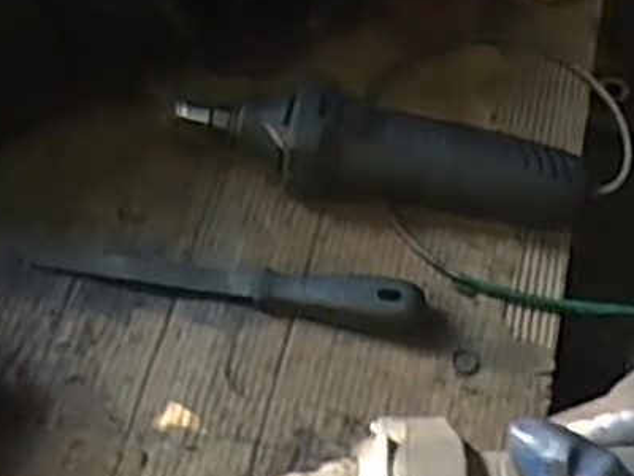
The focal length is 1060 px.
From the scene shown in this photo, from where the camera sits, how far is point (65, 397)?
0.657m

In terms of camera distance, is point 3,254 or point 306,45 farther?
point 306,45

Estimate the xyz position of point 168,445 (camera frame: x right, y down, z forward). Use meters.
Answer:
(-0.088, 0.123, 0.637)

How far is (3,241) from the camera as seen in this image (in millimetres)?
715

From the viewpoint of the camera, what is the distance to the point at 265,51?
0.775m

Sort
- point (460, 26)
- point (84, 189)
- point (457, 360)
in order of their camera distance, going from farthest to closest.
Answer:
point (460, 26), point (84, 189), point (457, 360)

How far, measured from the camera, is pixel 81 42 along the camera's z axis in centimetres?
74.5

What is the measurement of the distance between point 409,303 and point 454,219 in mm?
90

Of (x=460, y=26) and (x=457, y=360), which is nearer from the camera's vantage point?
(x=457, y=360)

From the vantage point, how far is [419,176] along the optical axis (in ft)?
2.325

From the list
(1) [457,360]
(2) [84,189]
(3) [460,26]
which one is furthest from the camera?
(3) [460,26]

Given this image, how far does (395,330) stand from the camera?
67.5 cm

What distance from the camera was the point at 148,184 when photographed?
2.433ft

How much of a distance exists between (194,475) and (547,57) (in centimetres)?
42.4

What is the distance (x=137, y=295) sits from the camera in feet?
2.273

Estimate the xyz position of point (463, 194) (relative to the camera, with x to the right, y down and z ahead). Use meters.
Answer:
(0.099, -0.029, 0.713)

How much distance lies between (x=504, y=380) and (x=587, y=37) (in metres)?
0.311

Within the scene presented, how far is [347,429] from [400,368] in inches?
2.01

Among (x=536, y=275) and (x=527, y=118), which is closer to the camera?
(x=536, y=275)

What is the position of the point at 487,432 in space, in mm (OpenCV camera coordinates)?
(104, 119, 646)

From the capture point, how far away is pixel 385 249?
710 millimetres

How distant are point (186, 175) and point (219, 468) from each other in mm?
216

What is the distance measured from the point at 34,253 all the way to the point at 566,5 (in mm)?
440
